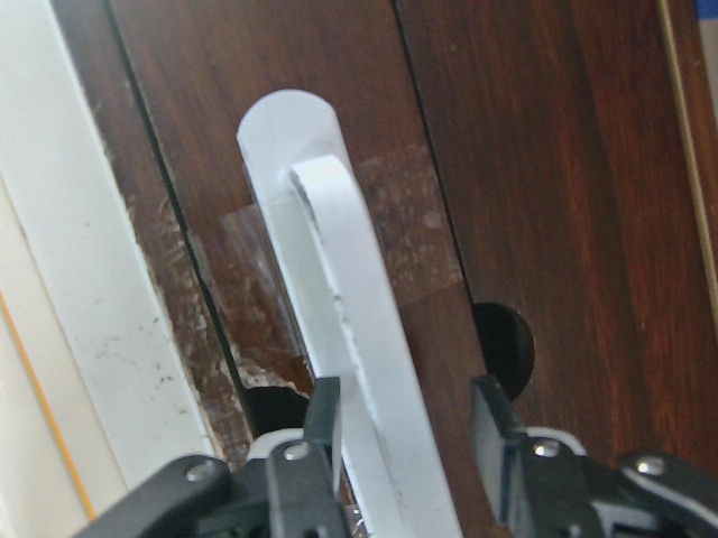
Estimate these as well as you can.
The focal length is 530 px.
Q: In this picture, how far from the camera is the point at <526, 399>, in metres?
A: Estimated at 0.187 metres.
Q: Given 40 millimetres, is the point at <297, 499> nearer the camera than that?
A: no
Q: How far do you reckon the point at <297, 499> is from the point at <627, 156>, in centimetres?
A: That's roughly 16.4 centimetres.
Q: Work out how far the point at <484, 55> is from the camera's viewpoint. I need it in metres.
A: The depth is 0.171 metres.
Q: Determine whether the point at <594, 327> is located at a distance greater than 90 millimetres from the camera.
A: yes
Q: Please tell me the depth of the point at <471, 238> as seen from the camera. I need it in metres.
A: Roughly 0.176 metres from the viewpoint.
